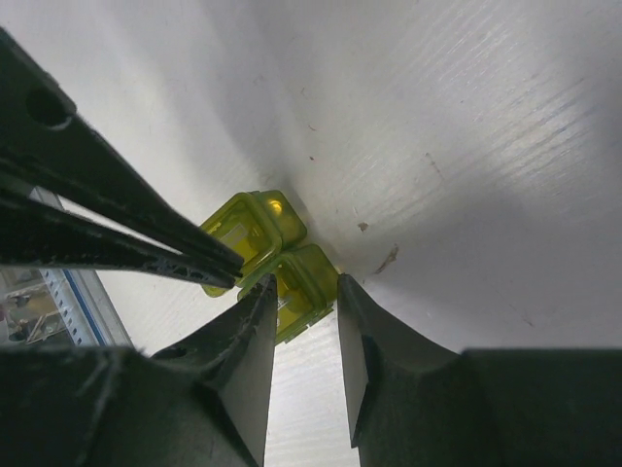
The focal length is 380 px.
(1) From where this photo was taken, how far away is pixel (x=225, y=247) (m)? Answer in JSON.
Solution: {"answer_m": 0.131}
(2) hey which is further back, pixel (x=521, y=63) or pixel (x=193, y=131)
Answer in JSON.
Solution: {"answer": "pixel (x=193, y=131)"}
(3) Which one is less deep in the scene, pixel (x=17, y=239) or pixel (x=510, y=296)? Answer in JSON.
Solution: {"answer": "pixel (x=17, y=239)"}
